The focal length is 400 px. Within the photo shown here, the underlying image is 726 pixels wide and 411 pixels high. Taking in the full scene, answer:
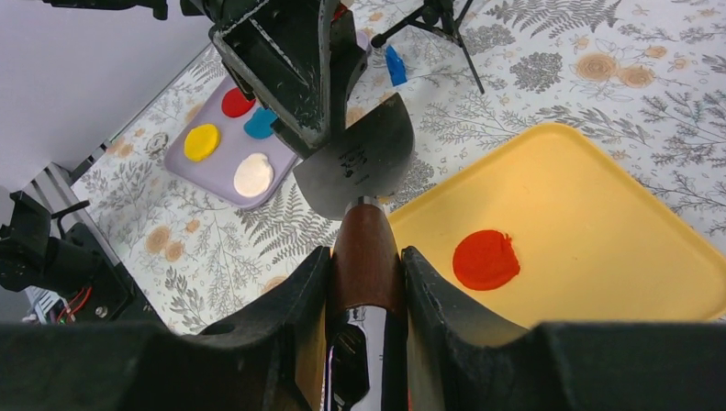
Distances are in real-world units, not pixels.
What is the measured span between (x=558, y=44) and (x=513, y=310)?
1.056 feet

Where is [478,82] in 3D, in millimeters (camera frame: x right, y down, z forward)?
(135, -144, 460)

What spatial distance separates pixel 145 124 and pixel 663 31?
74.6 cm

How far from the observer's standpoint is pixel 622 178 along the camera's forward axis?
14.08 inches

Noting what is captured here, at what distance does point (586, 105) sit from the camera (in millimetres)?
411

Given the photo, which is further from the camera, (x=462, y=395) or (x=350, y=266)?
(x=350, y=266)

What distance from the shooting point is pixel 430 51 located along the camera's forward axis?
20.74 inches

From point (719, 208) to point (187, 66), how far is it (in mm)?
812

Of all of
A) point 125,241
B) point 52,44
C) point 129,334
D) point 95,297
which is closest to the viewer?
point 129,334

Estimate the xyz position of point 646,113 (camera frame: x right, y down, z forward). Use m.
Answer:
(0.280, -0.091, 0.385)

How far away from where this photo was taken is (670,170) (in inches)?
13.84

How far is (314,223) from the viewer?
458 millimetres

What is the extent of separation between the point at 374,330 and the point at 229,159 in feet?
1.63

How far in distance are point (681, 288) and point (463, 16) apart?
0.39 m

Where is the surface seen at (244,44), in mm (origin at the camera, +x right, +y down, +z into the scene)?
(-69, -93, 230)

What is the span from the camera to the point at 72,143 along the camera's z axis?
0.74 meters

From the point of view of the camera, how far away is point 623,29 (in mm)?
440

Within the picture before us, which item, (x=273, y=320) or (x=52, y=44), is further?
(x=52, y=44)

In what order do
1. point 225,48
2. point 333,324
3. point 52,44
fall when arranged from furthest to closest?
point 52,44
point 225,48
point 333,324

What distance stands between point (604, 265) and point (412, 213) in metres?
0.18

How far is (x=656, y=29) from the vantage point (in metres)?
0.42

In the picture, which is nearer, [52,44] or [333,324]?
[333,324]

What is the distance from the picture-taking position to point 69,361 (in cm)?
3.3
